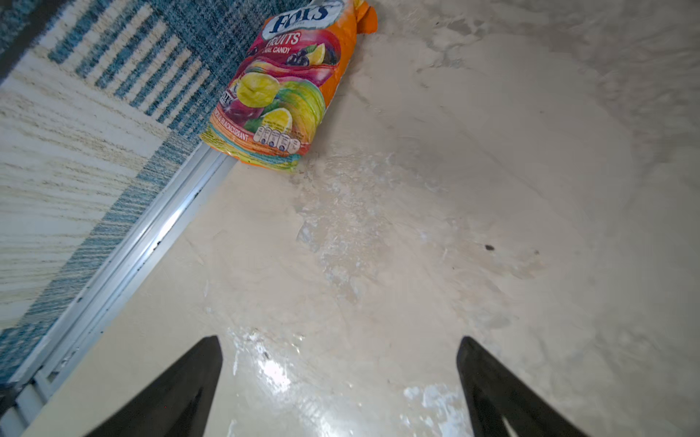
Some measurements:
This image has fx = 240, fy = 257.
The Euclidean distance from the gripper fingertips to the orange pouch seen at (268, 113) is 17 cm.
